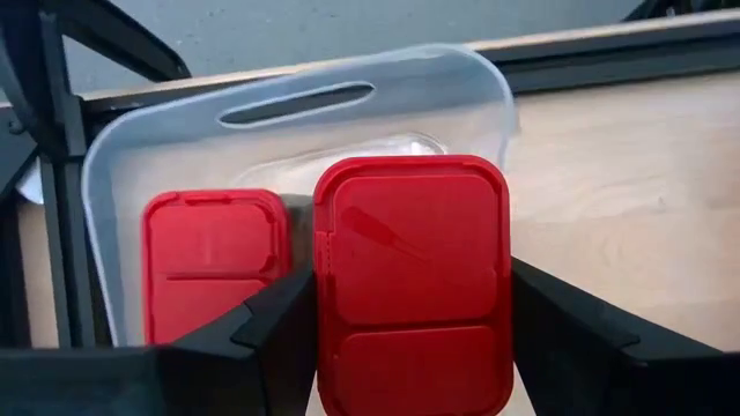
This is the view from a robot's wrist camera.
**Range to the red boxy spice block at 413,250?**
Around 9 cm.

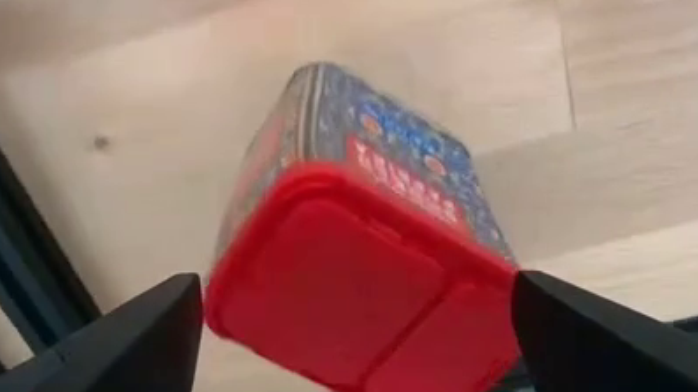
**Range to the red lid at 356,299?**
Around 12 cm.

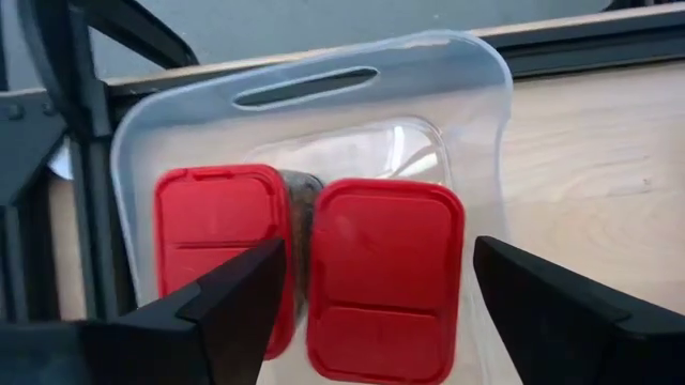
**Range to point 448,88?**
Around 19 cm.

